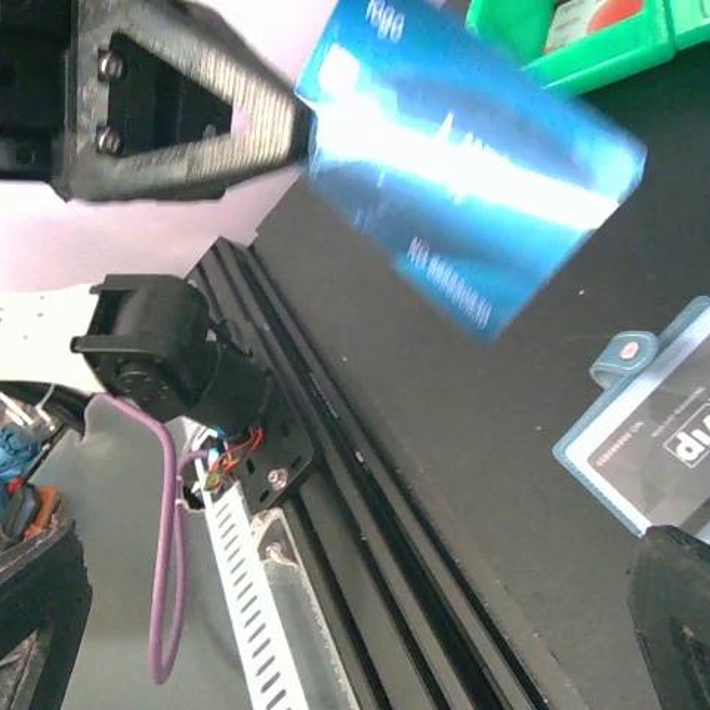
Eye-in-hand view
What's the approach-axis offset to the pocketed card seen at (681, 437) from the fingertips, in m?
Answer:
0.135 m.
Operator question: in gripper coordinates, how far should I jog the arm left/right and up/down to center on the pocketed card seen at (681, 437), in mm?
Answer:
139 mm right, 65 mm down.
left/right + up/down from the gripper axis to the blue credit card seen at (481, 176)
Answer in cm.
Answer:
2.8 cm right, 5.1 cm up.
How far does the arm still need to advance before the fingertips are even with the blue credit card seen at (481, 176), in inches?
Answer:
2.5 in.
